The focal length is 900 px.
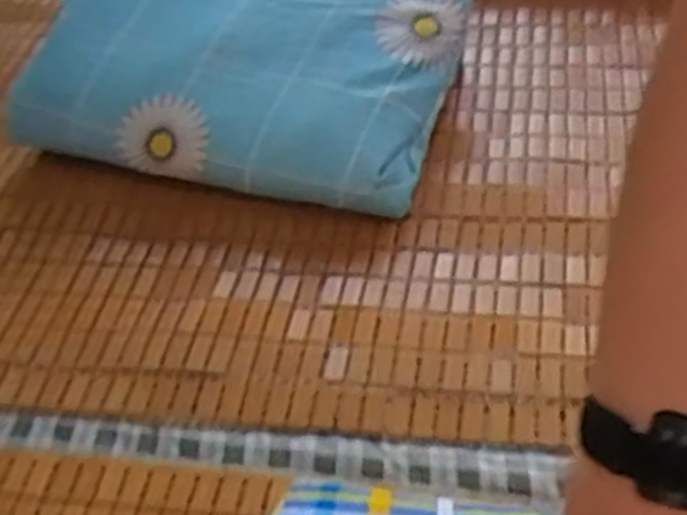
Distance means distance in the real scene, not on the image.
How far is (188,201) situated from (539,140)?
292mm

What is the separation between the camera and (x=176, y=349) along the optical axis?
0.628 m

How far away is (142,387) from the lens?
0.611 metres

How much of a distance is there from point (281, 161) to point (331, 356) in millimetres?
159

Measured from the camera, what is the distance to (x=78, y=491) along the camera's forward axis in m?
0.564

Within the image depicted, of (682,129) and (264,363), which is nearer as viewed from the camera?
(682,129)

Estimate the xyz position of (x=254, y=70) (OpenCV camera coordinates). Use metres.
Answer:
(-0.069, -0.146, 0.705)

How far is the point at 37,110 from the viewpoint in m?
0.715

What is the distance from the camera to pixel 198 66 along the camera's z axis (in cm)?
70.5

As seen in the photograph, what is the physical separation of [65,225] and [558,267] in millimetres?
380

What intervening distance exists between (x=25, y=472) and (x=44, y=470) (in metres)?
0.012

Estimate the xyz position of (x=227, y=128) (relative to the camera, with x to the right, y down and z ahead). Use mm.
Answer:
(-88, -98, 689)

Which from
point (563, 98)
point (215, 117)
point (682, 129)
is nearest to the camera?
point (682, 129)

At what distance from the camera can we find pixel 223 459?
0.574 m

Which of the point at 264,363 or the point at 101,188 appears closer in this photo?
the point at 264,363

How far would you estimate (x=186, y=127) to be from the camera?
2.287 feet

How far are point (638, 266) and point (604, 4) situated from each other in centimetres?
57.4

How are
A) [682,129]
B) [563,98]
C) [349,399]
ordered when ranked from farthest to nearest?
[563,98]
[349,399]
[682,129]

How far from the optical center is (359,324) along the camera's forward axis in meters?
0.632

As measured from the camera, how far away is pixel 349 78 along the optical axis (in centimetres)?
69.8

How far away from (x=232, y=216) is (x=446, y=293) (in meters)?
0.186

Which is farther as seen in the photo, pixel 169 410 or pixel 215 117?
pixel 215 117

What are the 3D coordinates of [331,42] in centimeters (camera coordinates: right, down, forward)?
(-1.0, -17.0, 71.2)
